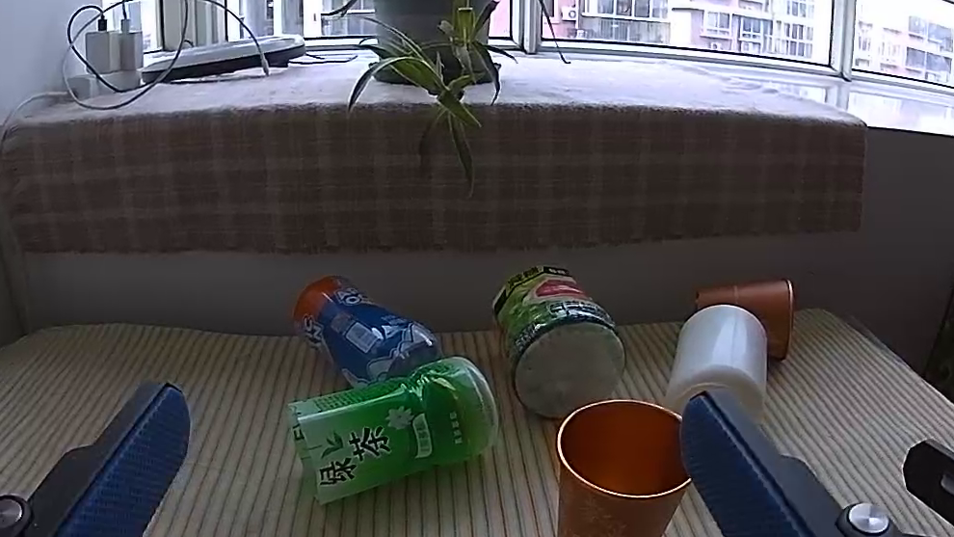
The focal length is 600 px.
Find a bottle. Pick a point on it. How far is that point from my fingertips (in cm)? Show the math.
Where the fingertips would meet: pixel (426, 379), depth ≈ 13.1 cm
Bottle: pixel (371, 344), depth ≈ 40.0 cm
Ahead = object depth − fingertip depth = 40.0 − 13.1 = 26.9 cm
Right of the fingertips ≈ -3.8 cm
Down from the fingertips ≈ 4.7 cm
Straight-line distance = √(ahead² + right² + down²) = √(26.9² + (-3.8)² + 4.7²) = 27.6 cm
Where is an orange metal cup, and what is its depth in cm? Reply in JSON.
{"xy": [618, 531], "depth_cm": 24.5}
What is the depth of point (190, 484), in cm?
33.8
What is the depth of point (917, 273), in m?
0.620
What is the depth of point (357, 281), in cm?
56.0
